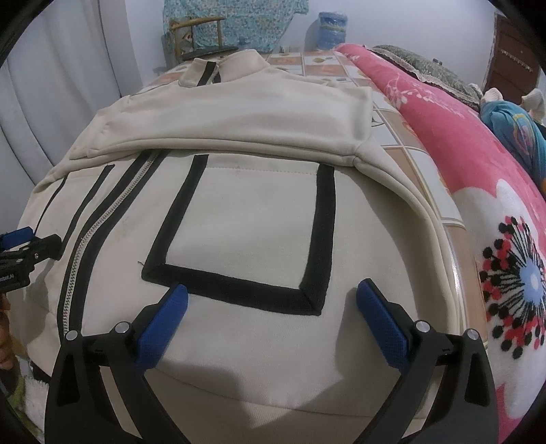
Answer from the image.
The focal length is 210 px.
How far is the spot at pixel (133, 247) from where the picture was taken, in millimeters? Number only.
127
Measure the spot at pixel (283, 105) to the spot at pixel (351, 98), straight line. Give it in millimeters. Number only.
106
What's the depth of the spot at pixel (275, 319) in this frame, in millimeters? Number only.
104
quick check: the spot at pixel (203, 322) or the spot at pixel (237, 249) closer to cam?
spot at pixel (203, 322)
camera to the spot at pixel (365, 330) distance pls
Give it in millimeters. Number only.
97
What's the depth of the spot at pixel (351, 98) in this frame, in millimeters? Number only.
231
